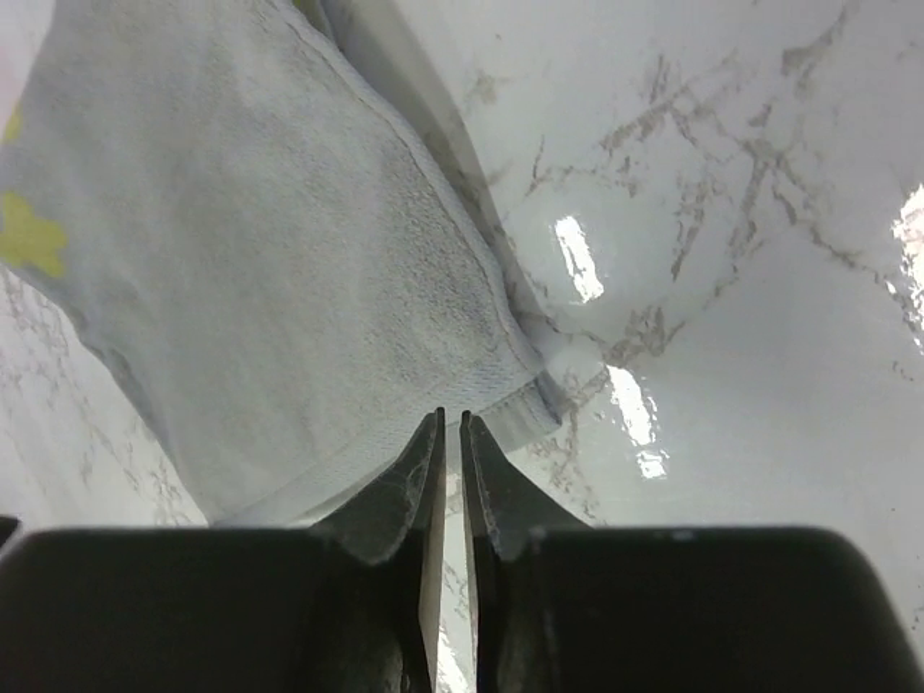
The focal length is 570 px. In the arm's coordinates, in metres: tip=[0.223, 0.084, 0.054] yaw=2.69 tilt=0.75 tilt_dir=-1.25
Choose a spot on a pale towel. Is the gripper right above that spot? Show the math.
Pale towel: at (246, 231)
Going straight down, the gripper lands at: (520, 376)
Error right in the picture ~ -0.122 m
Error up in the picture ~ 0.036 m
Picture right, in the arm's axes = (cos(yaw), sin(yaw)) = (cos(2.69), sin(2.69)) = (-0.900, 0.436)
Picture up, in the arm's axes = (-sin(yaw), cos(yaw)) = (-0.436, -0.900)
Move = error right * picture right + error up * picture up = -0.122 * (-0.900, 0.436) + 0.036 * (-0.436, -0.900) = (0.094, -0.086) m
New position = tip + move = (0.223, 0.084) + (0.094, -0.086) = (0.317, -0.002) m
Length of the move = sqrt(0.094**2 + (-0.086)**2) = 0.127 m
Lined up (within 0.02 m)? 0.127 >= 0.02, so no
